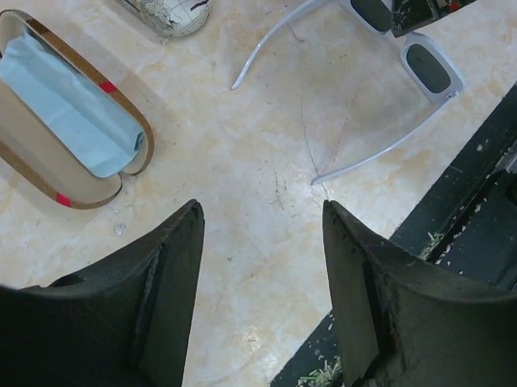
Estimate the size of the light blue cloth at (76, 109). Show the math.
Physical size ≈ 13.3 cm
Edges: (9, 42), (129, 162)
Size in pixels = √((129 - 9)² + (162 - 42)²) = 170 px
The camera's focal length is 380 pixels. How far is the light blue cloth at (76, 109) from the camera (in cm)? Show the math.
Distance from the camera = focal length × physical size / size in pixels = 380 × 13.3 / 170 = 29.7 cm
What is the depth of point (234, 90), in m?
0.334
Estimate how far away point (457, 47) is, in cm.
37.4
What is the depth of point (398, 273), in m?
0.078
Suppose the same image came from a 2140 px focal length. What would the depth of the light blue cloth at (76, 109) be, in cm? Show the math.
Distance from the camera = focal length × physical size / size in pixels = 2140 × 13.3 / 170 = 167.4 cm
